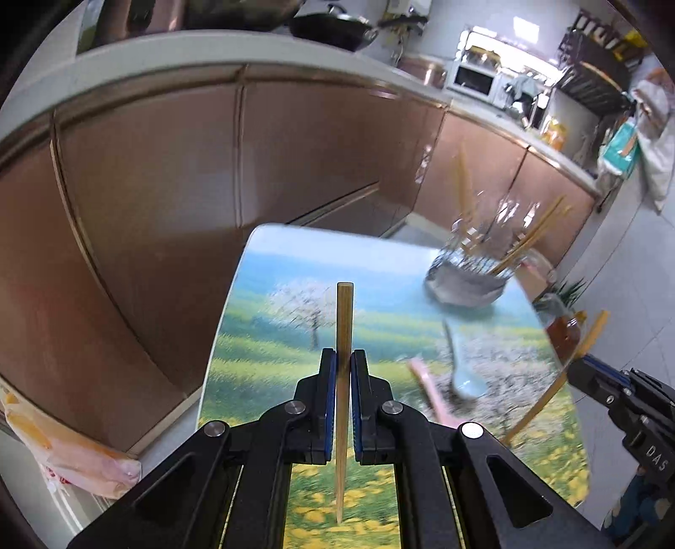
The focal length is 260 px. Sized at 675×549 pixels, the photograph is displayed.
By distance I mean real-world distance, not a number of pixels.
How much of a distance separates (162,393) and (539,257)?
159.9 centimetres

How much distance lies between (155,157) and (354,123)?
0.457 metres

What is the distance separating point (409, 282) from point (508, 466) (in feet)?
1.313

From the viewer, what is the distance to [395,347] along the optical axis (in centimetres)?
33.8

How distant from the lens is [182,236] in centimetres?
34.1

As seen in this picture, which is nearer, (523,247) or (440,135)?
(523,247)

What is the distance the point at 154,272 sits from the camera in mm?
323

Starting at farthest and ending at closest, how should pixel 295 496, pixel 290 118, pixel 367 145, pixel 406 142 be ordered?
pixel 406 142 → pixel 367 145 → pixel 290 118 → pixel 295 496

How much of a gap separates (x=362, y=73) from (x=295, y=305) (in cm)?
50.4

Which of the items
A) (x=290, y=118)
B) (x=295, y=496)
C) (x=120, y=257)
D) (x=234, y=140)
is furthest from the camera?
(x=290, y=118)

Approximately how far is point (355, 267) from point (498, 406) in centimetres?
31.6

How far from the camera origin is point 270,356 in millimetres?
295

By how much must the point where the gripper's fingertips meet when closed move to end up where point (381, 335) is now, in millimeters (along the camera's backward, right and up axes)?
(-219, 54, -30)

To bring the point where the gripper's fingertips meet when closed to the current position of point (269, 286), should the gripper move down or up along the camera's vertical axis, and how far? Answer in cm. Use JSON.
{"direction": "up", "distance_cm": 3.6}

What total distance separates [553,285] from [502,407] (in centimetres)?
106.5

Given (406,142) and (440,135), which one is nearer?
(406,142)

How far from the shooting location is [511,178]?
39.21 inches

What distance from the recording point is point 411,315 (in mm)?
384

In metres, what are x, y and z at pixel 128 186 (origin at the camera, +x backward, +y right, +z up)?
(-0.220, -0.261, 0.124)

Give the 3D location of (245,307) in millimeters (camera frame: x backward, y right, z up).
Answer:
(-336, -131, -27)

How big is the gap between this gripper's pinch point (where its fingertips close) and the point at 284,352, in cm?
19.1

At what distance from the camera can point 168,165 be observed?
0.841ft

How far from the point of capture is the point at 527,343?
15.31 inches

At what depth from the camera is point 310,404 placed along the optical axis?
3.19 inches

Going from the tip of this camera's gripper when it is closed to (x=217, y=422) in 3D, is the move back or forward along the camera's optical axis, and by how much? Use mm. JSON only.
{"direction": "back", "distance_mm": 66}

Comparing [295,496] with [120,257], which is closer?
[295,496]

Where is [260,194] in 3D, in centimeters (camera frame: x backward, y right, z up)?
(-43.7, -14.9, 17.0)
